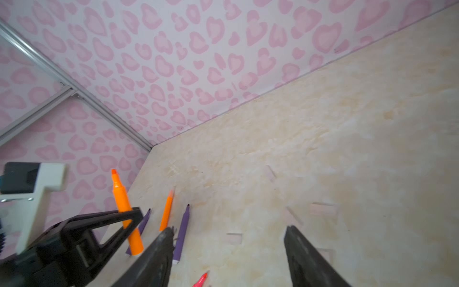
Operator: In a camera coordinate system whose z axis points into the scene, would the purple pen at [180, 238] sit at a lower z than the orange pen at [120, 193]?
(a) yes (b) no
Robot: b
Operator: Suppose we store range-from-camera for the orange pen at [120, 193] and the purple pen at [180, 238]. Which gets the maximum of the two ranges, the orange pen at [120, 193] or the purple pen at [180, 238]?
(a) the orange pen (b) the purple pen
Robot: b
Operator: Which side should I shove the orange pen at [120, 193] from, right or left, so it slides out of the frame across the more distant side edge?
(a) right (b) left
Robot: b
